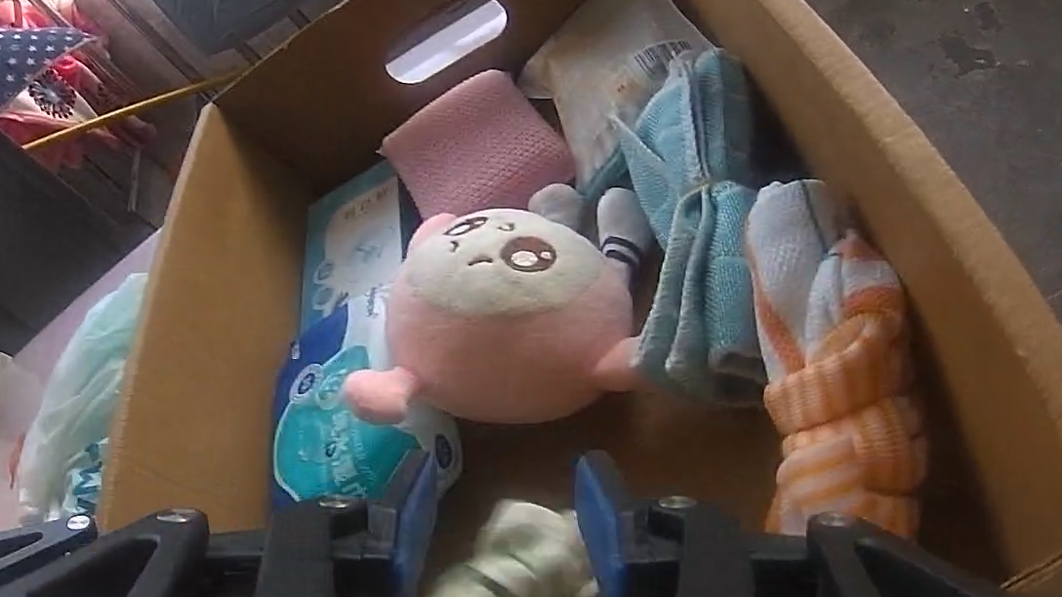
> Would the pink plush at [510, 321] be narrow enough to fit between fingers spread 5.6 centimeters apart? True or false?
false
> To reach the twisted orange-and-white striped towel at [825, 298], which is stationary, would the cardboard box at [196, 440] move closer to the camera or farther from the camera?
closer
> Which side of the image would the cardboard box at [196, 440] move toward on its way to the pink plush at [510, 321], the left or the right?
right
> Which way must the plastic bag at [65, 440] move to reach the twisted orange-and-white striped towel at [825, 298], left or right?
right
